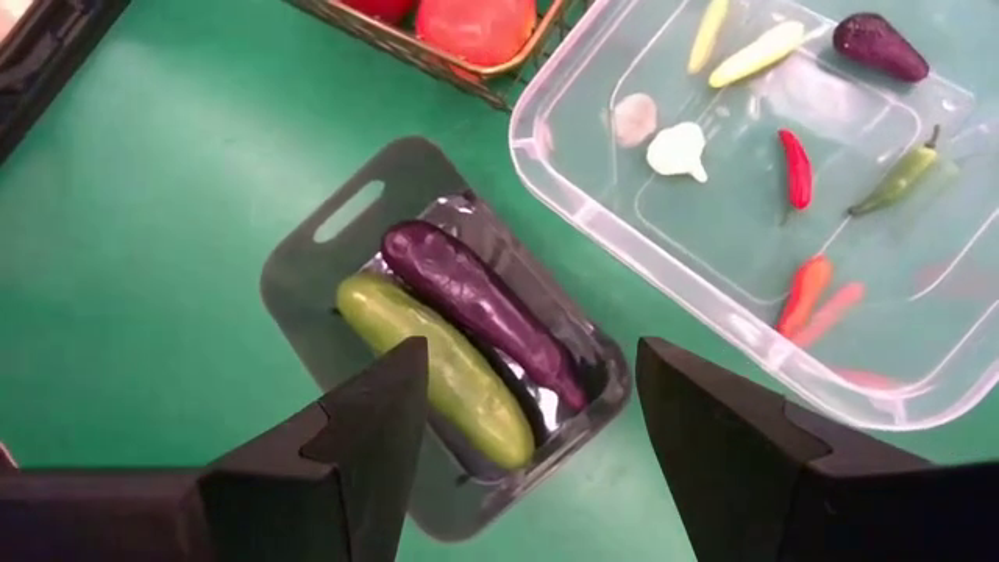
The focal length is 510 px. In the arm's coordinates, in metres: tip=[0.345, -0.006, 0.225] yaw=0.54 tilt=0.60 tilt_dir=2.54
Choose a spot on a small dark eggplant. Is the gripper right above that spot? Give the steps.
Small dark eggplant: at (879, 46)
Spot straight below the gripper: (613, 372)
Offset right in the picture ≈ 0.164 m
Offset up in the picture ≈ 0.192 m
Picture right, in the arm's axes = (cos(yaw), sin(yaw)) = (cos(0.54), sin(0.54)) = (0.858, 0.514)
Picture up, in the arm's axes = (-sin(yaw), cos(yaw)) = (-0.514, 0.858)
Move = offset right * picture right + offset up * picture up = 0.164 * (0.858, 0.514) + 0.192 * (-0.514, 0.858) = (0.042, 0.249) m
New position = tip + move = (0.345, -0.006) + (0.042, 0.249) = (0.387, 0.243) m
Length of the move = sqrt(0.042^2 + 0.249^2) = 0.253 m
Lined up (within 0.02 m)? 0.253 >= 0.02, so no
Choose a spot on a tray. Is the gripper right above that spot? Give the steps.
Tray: at (305, 267)
Spot straight below the gripper: (613, 372)
Offset right in the picture ≈ -0.186 m
Offset up in the picture ≈ 0.066 m
Picture right, in the arm's axes = (cos(yaw), sin(yaw)) = (cos(0.54), sin(0.54)) = (0.858, 0.514)
Picture up, in the arm's axes = (-sin(yaw), cos(yaw)) = (-0.514, 0.858)
Move = offset right * picture right + offset up * picture up = -0.186 * (0.858, 0.514) + 0.066 * (-0.514, 0.858) = (-0.194, -0.039) m
New position = tip + move = (0.345, -0.006) + (-0.194, -0.039) = (0.151, -0.045) m
Length of the move = sqrt((-0.194)^2 + (-0.039)^2) = 0.198 m
Lined up (within 0.02 m)? 0.198 >= 0.02, so no
